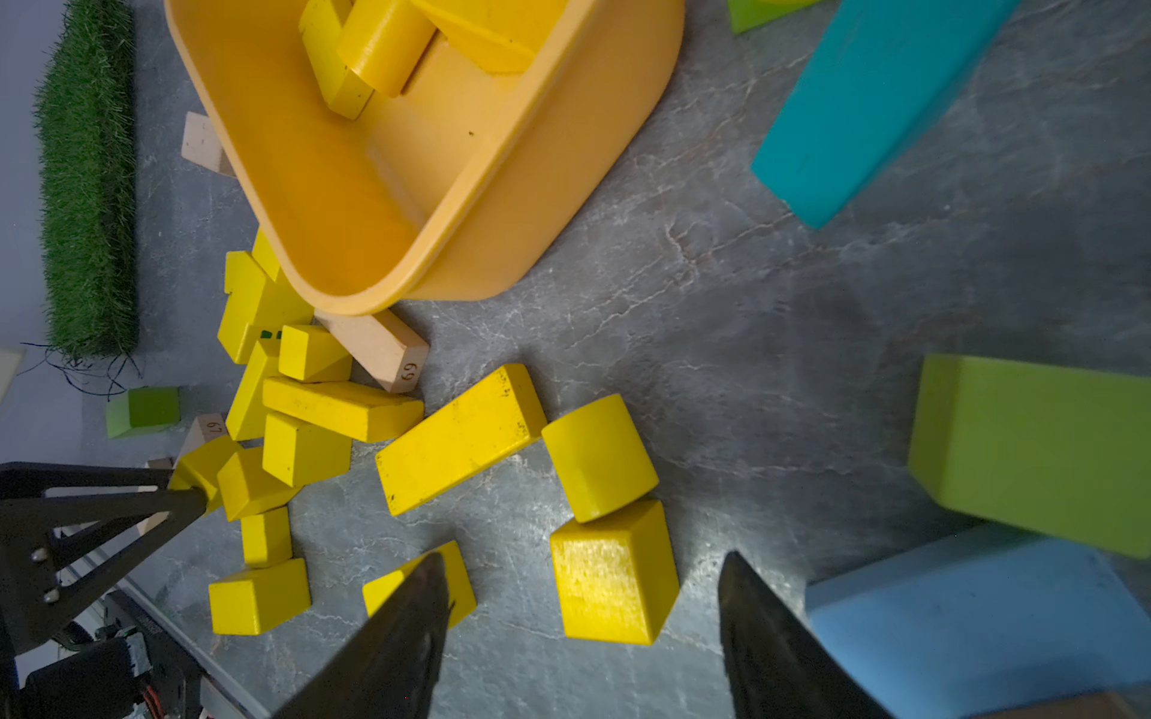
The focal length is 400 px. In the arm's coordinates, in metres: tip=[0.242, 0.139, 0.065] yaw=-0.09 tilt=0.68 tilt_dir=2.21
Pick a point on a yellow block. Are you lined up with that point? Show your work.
Yellow block: at (613, 573)
Where the gripper would land, going straight down: (623, 537)
Gap right in the image ≈ -0.003 m
Gap up in the image ≈ -0.009 m
Image right, in the arm's axes = (cos(yaw), sin(yaw)) = (cos(-0.09), sin(-0.09)) = (0.996, -0.090)
Image up, in the arm's axes = (-sin(yaw), cos(yaw)) = (0.090, 0.996)
Move = gap right × image right + gap up × image up = -0.003 × (0.996, -0.090) + (-0.009) × (0.090, 0.996) = (-0.004, -0.009) m
Target = tip + move = (0.242, 0.139) + (-0.004, -0.009) = (0.238, 0.130) m
Length of the move = √((-0.004)² + (-0.009)²) = 0.010 m
Lined up (within 0.02 m)? 0.010 < 0.02, so yes
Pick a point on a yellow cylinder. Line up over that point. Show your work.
Yellow cylinder: at (598, 463)
Where the gripper would land, going straight down: (623, 537)
Gap right in the image ≈ -0.009 m
Gap up in the image ≈ 0.019 m
Image right, in the arm's axes = (cos(yaw), sin(yaw)) = (cos(-0.09), sin(-0.09)) = (0.996, -0.090)
Image up, in the arm's axes = (-sin(yaw), cos(yaw)) = (0.090, 0.996)
Move = gap right × image right + gap up × image up = -0.009 × (0.996, -0.090) + 0.019 × (0.090, 0.996) = (-0.007, 0.020) m
Target = tip + move = (0.242, 0.139) + (-0.007, 0.020) = (0.235, 0.159) m
Length of the move = √((-0.007)² + 0.020²) = 0.021 m
Lined up already (within 0.02 m)? 0.021 ≥ 0.02, so no
